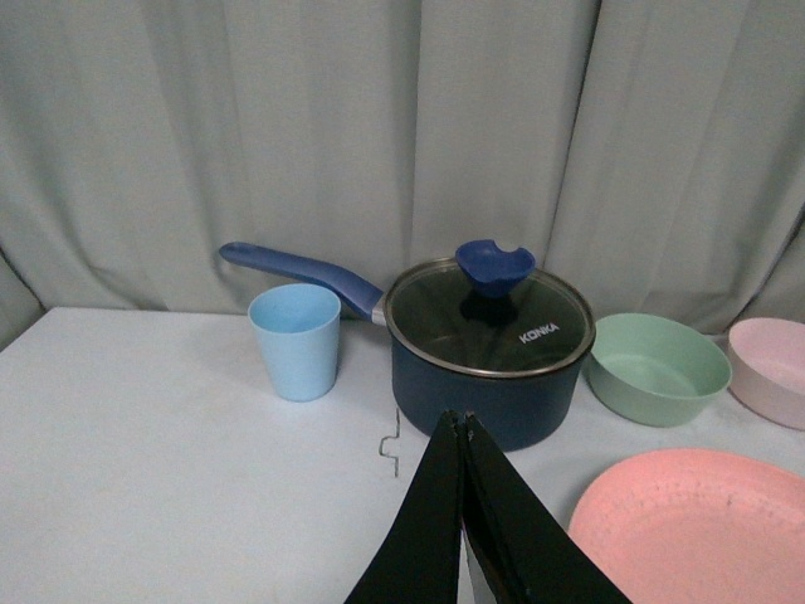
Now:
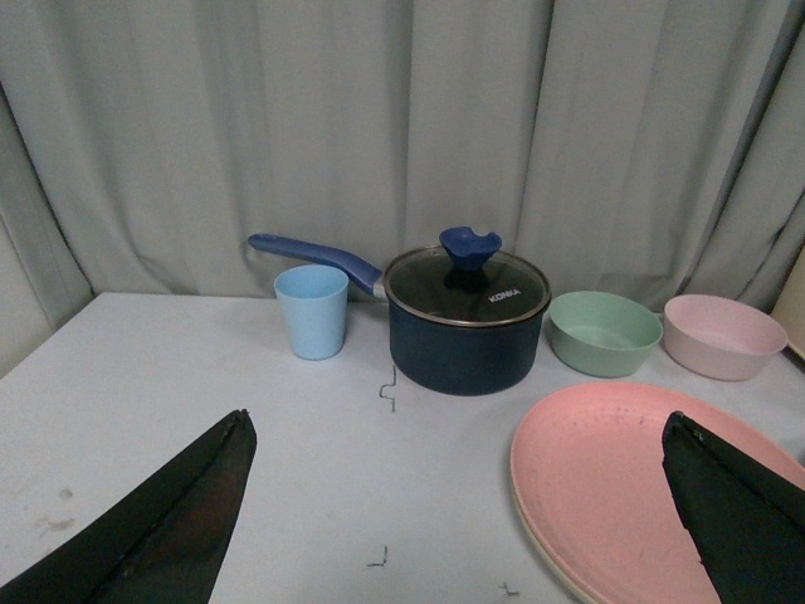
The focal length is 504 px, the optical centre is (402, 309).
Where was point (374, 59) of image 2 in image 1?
[372, 23]
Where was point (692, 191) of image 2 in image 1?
[772, 194]
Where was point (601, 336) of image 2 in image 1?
[648, 368]
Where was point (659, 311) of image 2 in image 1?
[717, 334]
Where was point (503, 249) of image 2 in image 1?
[534, 267]
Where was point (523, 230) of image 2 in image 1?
[558, 241]
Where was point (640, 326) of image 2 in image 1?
[701, 361]
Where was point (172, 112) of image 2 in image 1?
[114, 93]
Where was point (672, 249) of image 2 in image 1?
[737, 263]
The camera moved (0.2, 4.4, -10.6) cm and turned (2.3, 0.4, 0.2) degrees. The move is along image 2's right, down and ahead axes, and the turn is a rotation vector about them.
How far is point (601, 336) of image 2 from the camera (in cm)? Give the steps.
Same point in image 1: (648, 368)
Lens distortion: small
With the camera's turn undone = (648, 368) rotated by (-2.3, -0.4, -0.2) degrees = (645, 388)
Parallax in y = 388 − 336 = 52 px
Pixels from centre = 388 − 309 = 79 px
Depth = (focal length × move down − pixels from centre × move ahead) ÷ parallax = (504 × 4.4 − 79 × (-10.6)) ÷ 52 = (2217.6 − (-837.4)) ÷ 52 = 3055 ÷ 52 = 58.8 cm
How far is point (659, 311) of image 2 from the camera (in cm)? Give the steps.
Same point in image 1: (717, 334)
Lens distortion: small
With the camera's turn undone = (717, 334) rotated by (-2.3, -0.4, -0.2) degrees = (713, 353)
Parallax in x = 713 − 659 = 54 px
Pixels from centre = 713 − 402 = 311 px
Depth = (focal length × move right − pixels from centre × move ahead) ÷ parallax = (504 × 0.2 − 311 × (-10.6)) ÷ 54 = (100.8 − (-3296.6)) ÷ 54 = 3397.4 ÷ 54 = 62.9 cm
